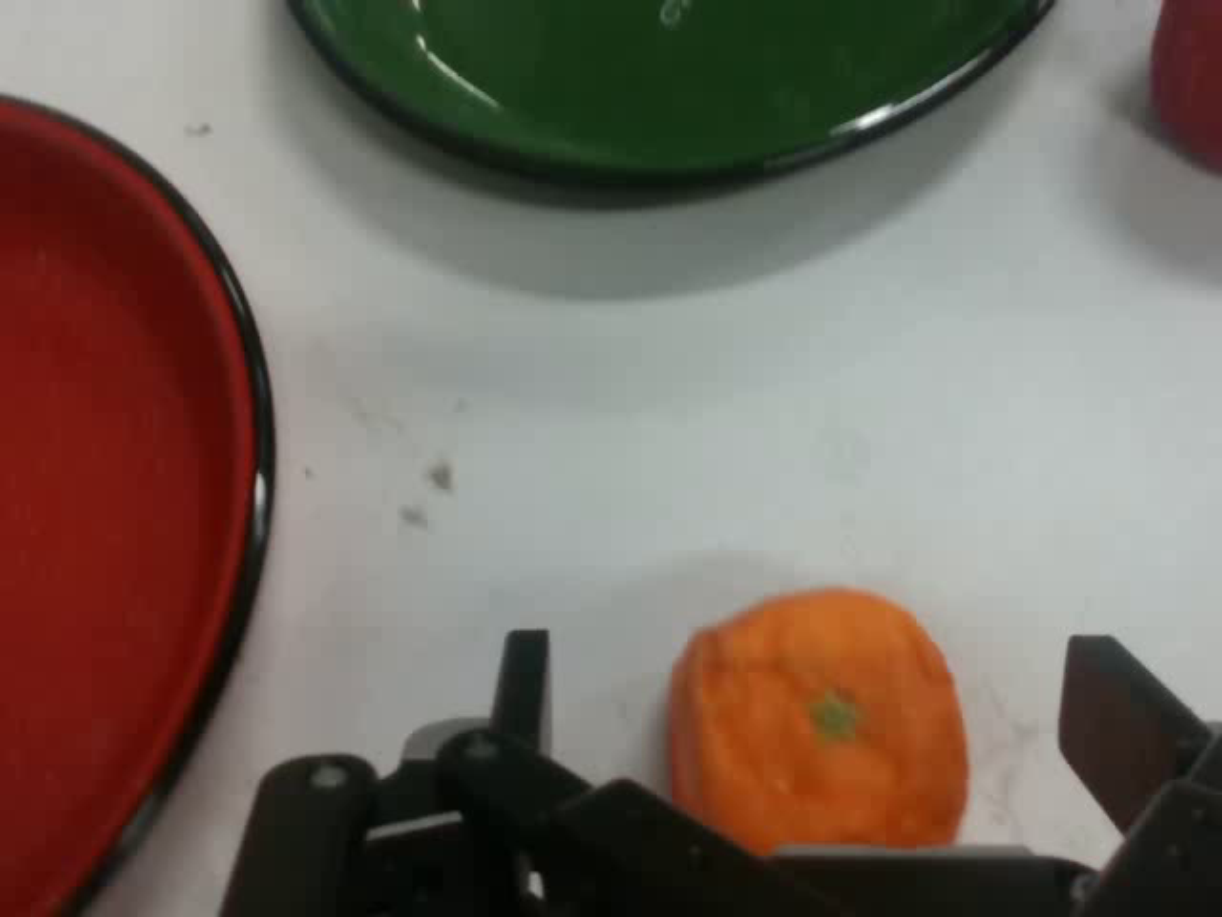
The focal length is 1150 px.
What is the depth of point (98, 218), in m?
0.29
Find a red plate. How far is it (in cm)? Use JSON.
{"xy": [134, 373], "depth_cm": 28.9}
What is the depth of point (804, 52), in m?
0.30
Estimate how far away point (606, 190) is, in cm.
29.7
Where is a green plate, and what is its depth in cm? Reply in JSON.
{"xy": [592, 90], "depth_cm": 30.5}
